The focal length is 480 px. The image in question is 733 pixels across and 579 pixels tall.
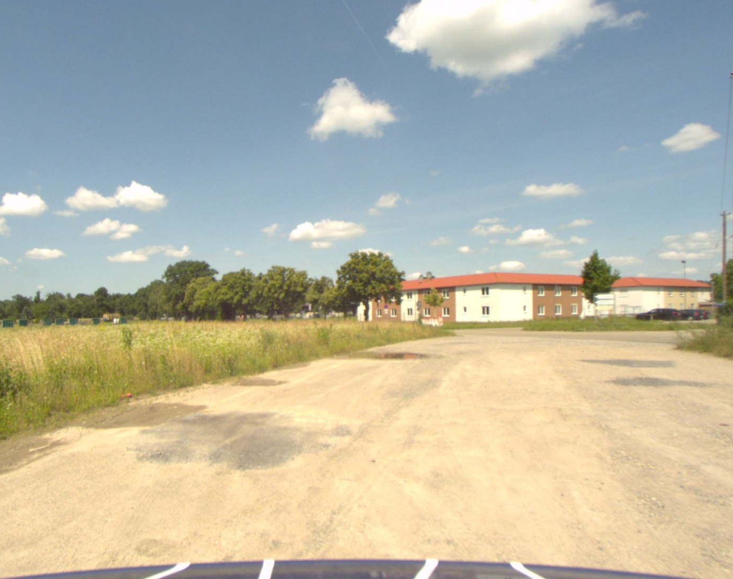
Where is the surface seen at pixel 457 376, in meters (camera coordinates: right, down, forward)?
(2.21, 2.29, 13.19)

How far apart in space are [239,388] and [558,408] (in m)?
6.57

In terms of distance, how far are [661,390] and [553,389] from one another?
74.6 inches

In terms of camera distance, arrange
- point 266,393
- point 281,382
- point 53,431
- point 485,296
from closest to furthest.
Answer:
point 53,431 → point 266,393 → point 281,382 → point 485,296

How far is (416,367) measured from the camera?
15.2 metres

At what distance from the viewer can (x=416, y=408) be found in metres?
8.71

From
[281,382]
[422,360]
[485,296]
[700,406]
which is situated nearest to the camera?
[700,406]

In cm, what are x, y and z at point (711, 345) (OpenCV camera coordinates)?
(961, 170, 1616)

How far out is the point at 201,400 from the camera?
9.31 meters

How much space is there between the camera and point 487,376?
13.0 metres

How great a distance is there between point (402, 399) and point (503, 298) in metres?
64.6

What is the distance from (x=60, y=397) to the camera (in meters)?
7.64

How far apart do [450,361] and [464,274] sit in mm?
64435

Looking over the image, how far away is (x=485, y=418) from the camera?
800 centimetres

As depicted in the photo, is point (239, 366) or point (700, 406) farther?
point (239, 366)

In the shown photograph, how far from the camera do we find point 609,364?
15202 millimetres

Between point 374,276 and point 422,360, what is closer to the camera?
point 422,360

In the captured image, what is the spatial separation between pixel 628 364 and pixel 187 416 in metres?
12.3

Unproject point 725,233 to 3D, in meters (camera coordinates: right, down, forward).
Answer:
(27.81, -4.25, 45.74)

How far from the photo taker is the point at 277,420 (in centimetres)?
778

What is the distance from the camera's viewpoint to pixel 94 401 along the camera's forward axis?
7901mm

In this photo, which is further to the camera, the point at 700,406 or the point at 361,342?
the point at 361,342

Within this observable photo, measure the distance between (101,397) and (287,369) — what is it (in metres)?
7.21
